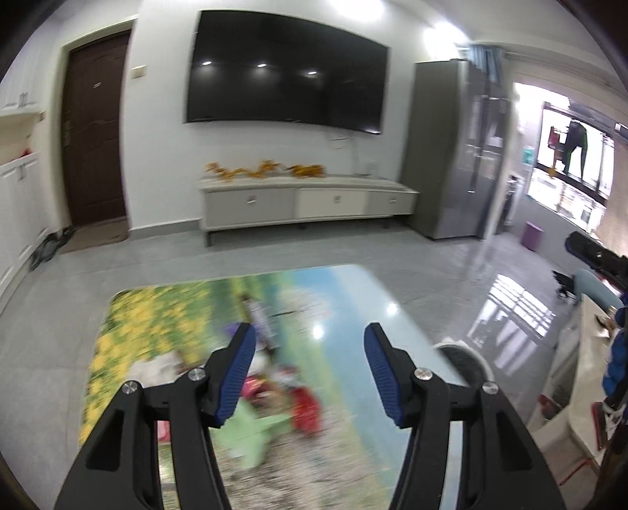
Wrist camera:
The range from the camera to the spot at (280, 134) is 157 cm.
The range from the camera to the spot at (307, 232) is 184 cm.
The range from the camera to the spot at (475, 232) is 227 cm.
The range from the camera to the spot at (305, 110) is 149 cm.
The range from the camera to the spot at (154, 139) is 122 cm.
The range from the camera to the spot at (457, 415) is 6 cm.
